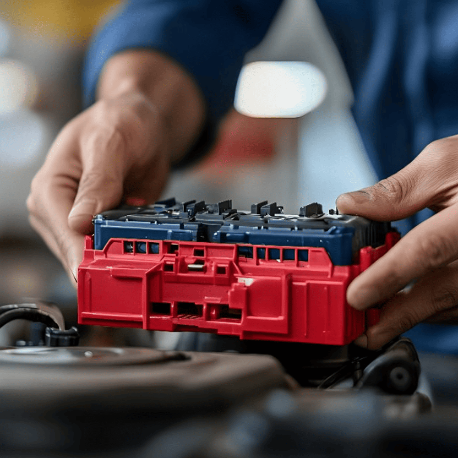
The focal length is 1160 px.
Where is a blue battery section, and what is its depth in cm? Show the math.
Pixel: (242, 228)
Edge pixels: (95, 221), (390, 230)
Apparent size = √((390 - 95)² + (230 - 221)²) = 295 px
Physical size ≈ 19.6 cm
Distance from the camera = focal length · physical size / apparent size = 1160 · 19.6 / 295 = 77.1 cm
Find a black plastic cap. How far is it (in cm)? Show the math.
Pixel: (61, 337)
Edge pixels: (44, 337), (79, 337)
Apparent size = 79 - 44 = 35 px
Physical size ≈ 2.4 cm
Distance from the camera = focal length · physical size / apparent size = 1160 · 2.4 / 35 = 79.5 cm
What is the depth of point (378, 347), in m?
0.78
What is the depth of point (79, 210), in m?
0.88
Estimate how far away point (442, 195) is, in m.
0.86
